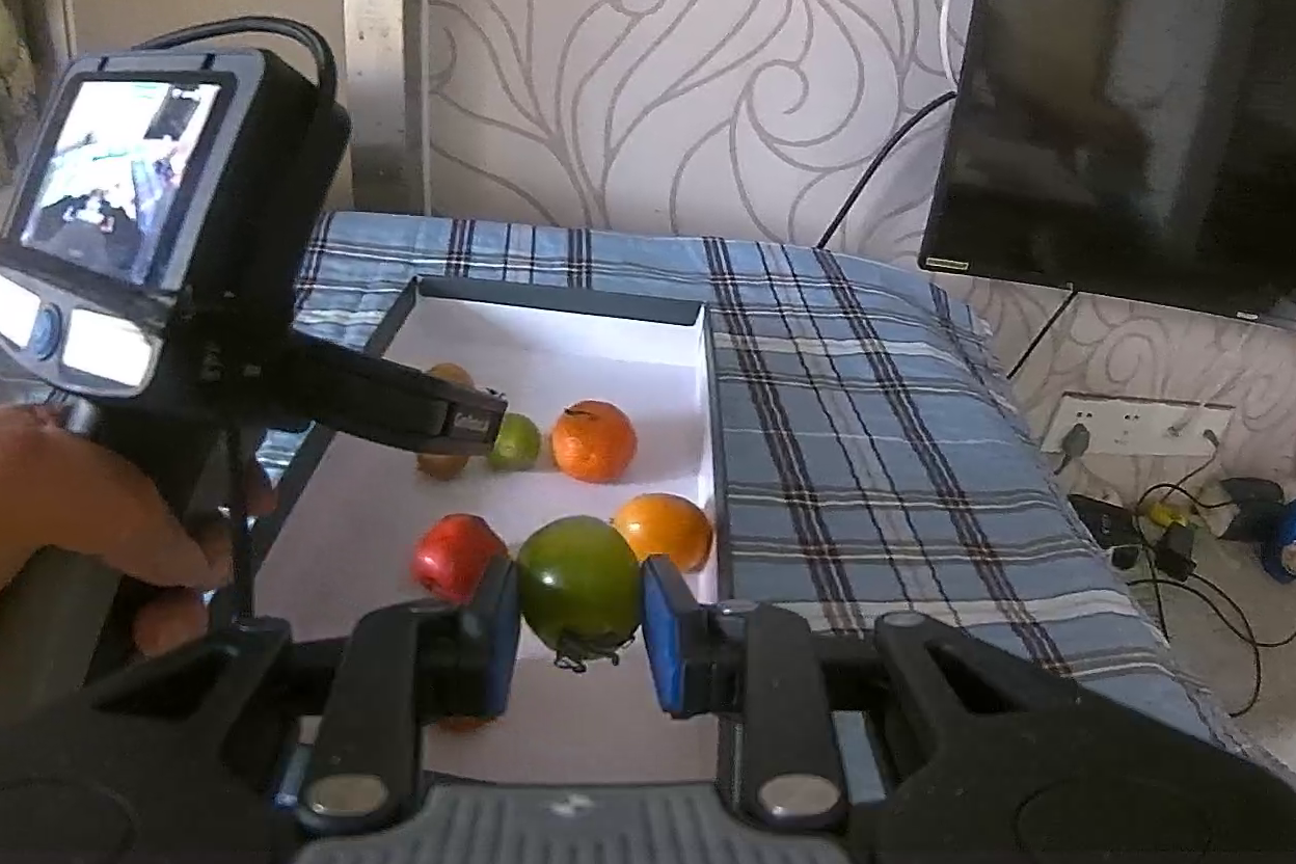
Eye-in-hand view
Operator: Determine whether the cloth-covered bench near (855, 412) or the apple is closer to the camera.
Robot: apple
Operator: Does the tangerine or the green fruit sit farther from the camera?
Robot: tangerine
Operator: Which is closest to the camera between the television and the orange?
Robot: orange
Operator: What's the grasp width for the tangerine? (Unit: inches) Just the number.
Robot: 1.6
